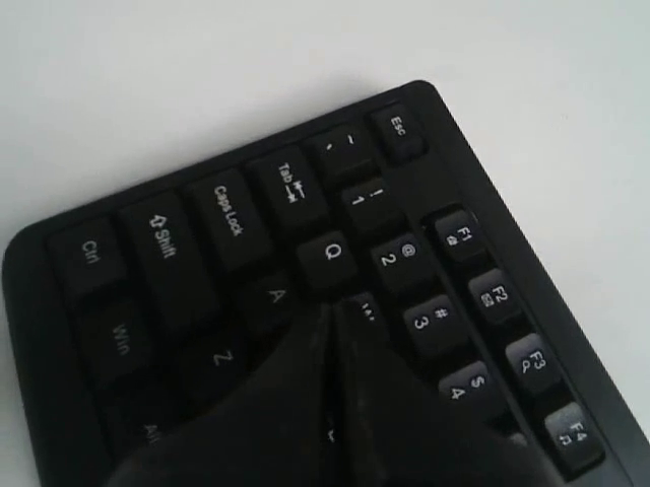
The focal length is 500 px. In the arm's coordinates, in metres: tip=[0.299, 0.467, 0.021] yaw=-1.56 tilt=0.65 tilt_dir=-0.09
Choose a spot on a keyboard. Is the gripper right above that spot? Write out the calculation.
Keyboard: pixel (149, 294)
Spot straight below the gripper: (326, 364)
Error right in the image ≈ -0.047 m
Error up in the image ≈ 0.017 m
Image right, in the arm's axes = (cos(yaw), sin(yaw)) = (cos(-1.56), sin(-1.56)) = (0.011, -1.000)
Image up, in the arm's axes = (-sin(yaw), cos(yaw)) = (1.000, 0.011)
Move = error right * image right + error up * image up = -0.047 * (0.011, -1.000) + 0.017 * (1.000, 0.011) = (0.016, 0.047) m
New position = tip + move = (0.299, 0.467) + (0.016, 0.047) = (0.315, 0.514) m
Distance to move = sqrt(0.016^2 + 0.047^2) = 0.050 m
Lined up (within 0.02 m)? 0.050 >= 0.02, so no
